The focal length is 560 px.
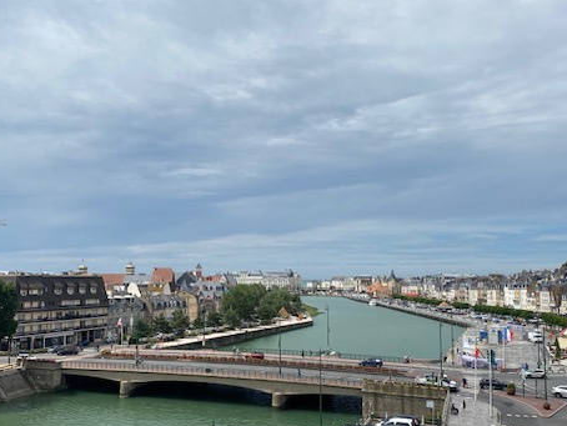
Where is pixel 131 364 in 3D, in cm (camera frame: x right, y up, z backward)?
(-1931, -1926, -7034)

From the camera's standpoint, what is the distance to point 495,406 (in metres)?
50.4

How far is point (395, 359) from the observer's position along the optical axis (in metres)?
78.2

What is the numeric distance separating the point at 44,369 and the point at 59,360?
4.82 metres

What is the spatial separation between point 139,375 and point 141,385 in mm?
5844

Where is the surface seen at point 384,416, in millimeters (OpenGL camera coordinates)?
(8935, -18163, -49682)

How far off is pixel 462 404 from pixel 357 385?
10.4 m

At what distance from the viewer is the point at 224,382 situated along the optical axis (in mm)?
60971

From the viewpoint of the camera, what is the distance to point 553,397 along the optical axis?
55453mm

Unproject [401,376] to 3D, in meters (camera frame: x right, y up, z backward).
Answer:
(12.63, -17.59, -60.08)

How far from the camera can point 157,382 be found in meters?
72.8

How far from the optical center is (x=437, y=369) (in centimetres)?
7014

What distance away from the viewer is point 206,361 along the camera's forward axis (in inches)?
2904

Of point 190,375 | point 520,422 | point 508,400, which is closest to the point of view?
point 520,422

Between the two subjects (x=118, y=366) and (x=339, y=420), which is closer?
(x=339, y=420)

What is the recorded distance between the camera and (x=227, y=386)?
7154 centimetres

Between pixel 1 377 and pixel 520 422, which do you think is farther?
pixel 1 377

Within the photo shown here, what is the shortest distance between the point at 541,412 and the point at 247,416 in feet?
89.4

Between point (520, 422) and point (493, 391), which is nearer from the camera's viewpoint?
point (520, 422)

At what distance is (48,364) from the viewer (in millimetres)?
70573

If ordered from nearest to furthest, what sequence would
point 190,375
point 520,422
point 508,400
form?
point 520,422, point 508,400, point 190,375

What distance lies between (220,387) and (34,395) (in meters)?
22.8

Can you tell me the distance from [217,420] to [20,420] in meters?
19.8
